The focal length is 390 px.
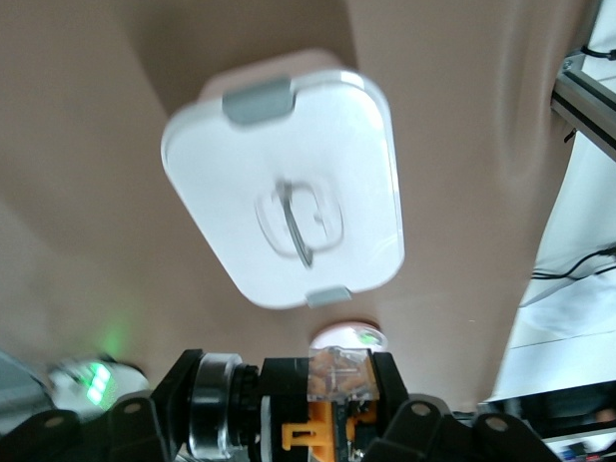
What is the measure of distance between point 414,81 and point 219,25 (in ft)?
0.842

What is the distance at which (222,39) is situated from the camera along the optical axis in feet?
1.501

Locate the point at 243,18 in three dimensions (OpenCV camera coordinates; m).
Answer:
(-0.075, -0.244, 0.444)

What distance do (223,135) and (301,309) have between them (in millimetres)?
554

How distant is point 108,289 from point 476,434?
0.781 m

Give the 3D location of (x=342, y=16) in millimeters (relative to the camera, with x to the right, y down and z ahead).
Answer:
(41, -251, 452)

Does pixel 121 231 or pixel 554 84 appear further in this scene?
pixel 121 231

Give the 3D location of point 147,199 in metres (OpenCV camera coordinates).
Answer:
(-0.252, -0.050, 0.608)

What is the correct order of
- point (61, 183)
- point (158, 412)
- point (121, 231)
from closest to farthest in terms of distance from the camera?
point (158, 412)
point (61, 183)
point (121, 231)

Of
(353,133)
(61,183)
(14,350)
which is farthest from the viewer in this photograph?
(14,350)

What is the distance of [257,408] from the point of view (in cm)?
12.3

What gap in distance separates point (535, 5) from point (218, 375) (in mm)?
552

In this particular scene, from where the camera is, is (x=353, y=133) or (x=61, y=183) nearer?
(x=353, y=133)

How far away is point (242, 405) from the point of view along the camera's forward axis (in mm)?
126

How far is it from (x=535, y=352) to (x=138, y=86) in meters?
1.221

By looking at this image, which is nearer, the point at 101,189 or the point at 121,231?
the point at 101,189

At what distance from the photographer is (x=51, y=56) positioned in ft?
1.488

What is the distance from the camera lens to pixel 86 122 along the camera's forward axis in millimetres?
513

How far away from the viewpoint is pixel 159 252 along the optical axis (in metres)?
0.692

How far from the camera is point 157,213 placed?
63.0 centimetres

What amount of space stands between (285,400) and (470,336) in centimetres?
101.9

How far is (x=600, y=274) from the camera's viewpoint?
0.870 meters

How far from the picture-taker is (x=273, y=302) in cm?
57.4
